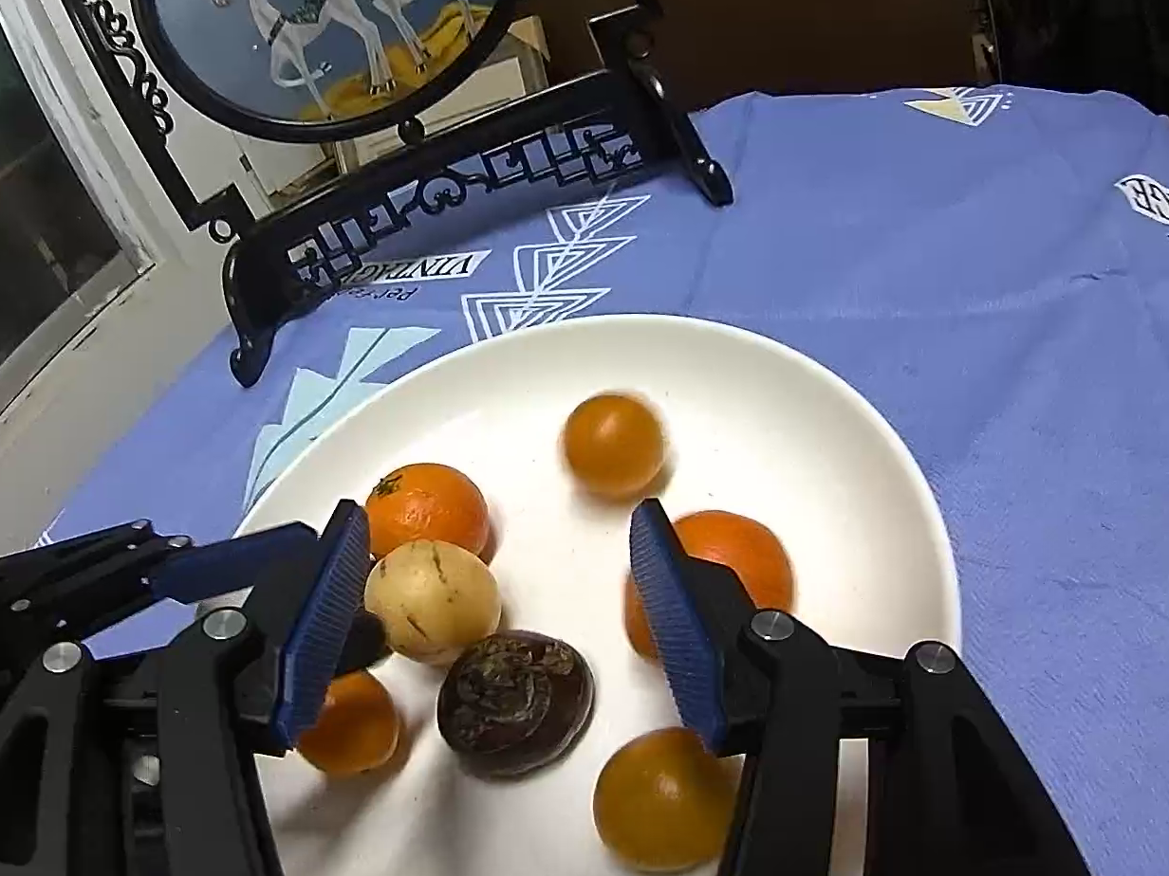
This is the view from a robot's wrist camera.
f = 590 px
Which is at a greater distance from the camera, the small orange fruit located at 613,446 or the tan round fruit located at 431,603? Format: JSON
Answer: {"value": "small orange fruit"}
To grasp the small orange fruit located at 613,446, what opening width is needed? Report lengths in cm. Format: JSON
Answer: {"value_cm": 3.4}
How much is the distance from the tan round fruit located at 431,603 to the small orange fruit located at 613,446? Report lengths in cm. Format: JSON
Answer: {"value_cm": 7.5}
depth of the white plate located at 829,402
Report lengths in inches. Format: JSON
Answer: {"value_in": 6.5}
